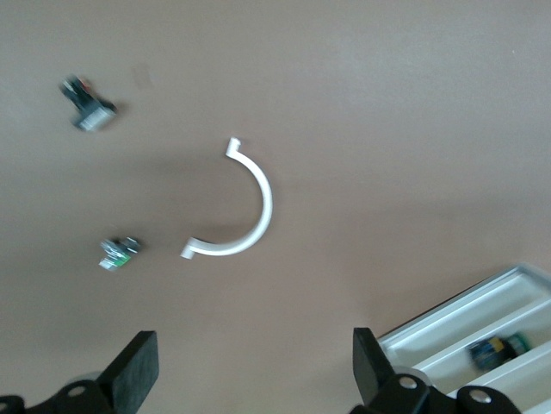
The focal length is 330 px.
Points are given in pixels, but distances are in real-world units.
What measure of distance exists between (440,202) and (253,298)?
336 mm

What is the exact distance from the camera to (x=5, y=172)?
475mm

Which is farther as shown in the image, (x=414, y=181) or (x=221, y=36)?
(x=414, y=181)

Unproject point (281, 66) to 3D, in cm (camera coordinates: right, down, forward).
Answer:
(0.4, -19.4, 45.0)

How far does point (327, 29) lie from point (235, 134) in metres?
0.186

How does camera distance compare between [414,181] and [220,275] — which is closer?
[414,181]

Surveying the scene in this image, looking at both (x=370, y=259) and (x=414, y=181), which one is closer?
(x=414, y=181)

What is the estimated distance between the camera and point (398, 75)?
460mm

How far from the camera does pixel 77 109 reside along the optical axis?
452mm

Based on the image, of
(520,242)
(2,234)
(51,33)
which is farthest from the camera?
(520,242)

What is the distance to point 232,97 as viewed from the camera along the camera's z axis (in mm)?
459

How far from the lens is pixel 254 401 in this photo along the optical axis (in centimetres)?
62.1

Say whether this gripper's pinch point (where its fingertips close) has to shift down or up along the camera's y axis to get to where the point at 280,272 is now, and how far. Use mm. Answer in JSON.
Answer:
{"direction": "down", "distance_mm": 39}

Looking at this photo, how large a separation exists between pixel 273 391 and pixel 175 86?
545 mm

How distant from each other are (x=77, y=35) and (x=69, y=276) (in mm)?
353

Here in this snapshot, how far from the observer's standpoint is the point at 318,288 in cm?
55.4

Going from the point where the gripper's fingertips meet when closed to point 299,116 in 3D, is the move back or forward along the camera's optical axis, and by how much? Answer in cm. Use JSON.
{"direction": "forward", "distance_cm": 30.6}

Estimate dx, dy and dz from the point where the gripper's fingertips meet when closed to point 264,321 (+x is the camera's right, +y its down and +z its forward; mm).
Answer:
(-13, 126, 405)

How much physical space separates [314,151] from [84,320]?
0.467m

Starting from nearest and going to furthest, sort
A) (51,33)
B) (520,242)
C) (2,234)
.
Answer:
(51,33) → (2,234) → (520,242)

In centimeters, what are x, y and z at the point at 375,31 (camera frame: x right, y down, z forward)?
(13.0, -23.9, 44.2)

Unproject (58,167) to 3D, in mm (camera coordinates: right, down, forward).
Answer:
(-317, -62, 476)

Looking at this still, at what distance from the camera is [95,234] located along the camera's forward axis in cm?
50.8

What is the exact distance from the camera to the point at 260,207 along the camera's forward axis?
1.667ft

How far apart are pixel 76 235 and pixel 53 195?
68mm

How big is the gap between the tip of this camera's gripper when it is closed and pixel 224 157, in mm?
354

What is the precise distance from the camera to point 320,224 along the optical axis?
1.708 ft
